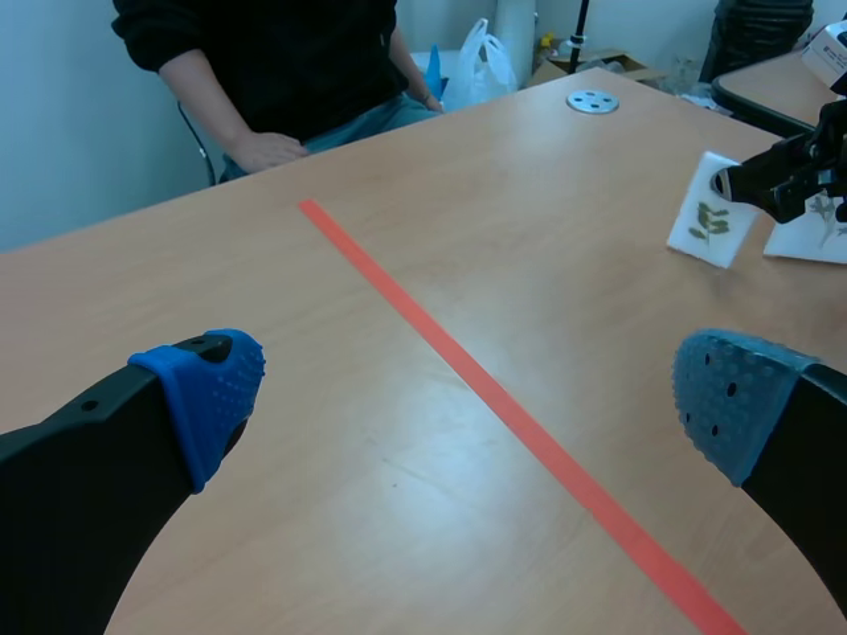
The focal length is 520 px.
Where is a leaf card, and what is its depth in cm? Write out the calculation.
Location: (707, 212)
Endpoints: (685, 197), (752, 224)
Size in the image = √((752 − 685)² + (224 − 197)²) = 72 px
Real size ≈ 6.4 cm
Distance from the camera = focal length × real size ÷ size in the image = 520 × 6.4 ÷ 72 = 46.2 cm
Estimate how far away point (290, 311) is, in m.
0.473
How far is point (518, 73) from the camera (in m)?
2.710
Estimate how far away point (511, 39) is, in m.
2.605
